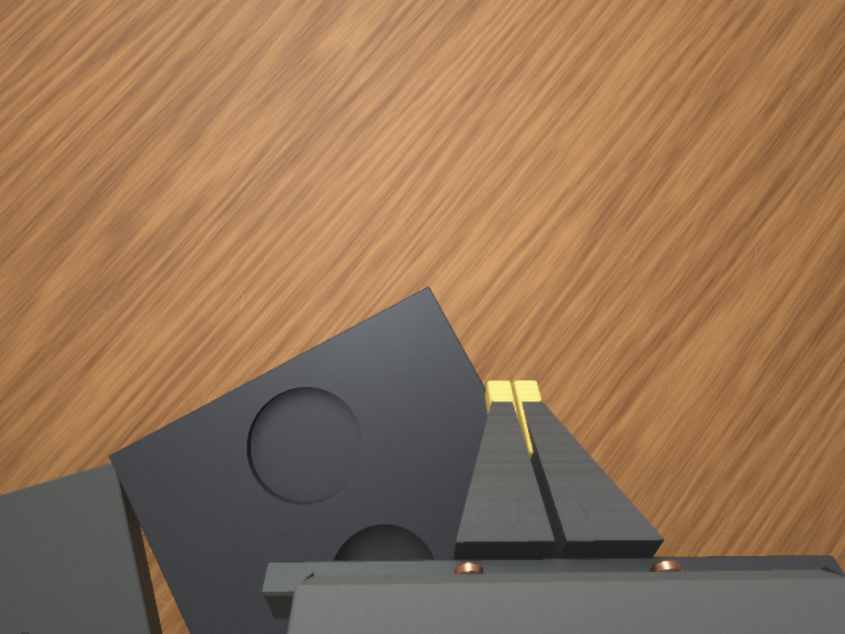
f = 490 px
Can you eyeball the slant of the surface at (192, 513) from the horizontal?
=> around 0 degrees
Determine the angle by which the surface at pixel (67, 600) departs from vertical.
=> around 90 degrees
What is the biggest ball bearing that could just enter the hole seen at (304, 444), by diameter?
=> around 4 cm
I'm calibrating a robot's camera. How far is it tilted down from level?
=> around 82 degrees
